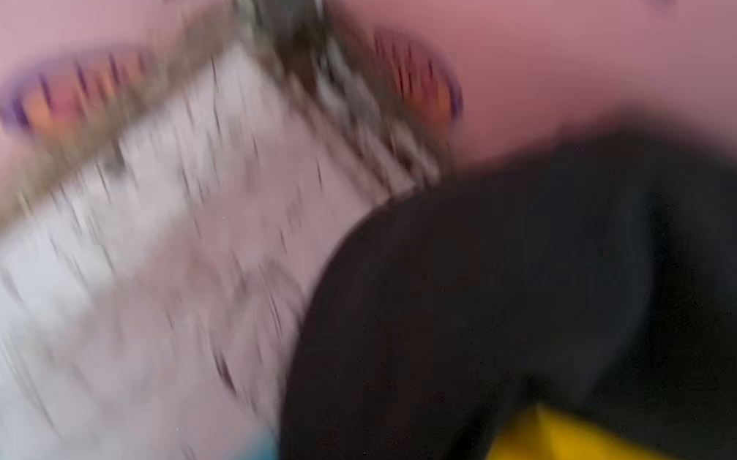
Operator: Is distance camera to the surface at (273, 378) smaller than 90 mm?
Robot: No
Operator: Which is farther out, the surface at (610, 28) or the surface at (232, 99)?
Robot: The surface at (232, 99)
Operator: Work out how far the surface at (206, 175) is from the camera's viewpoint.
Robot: 228 mm
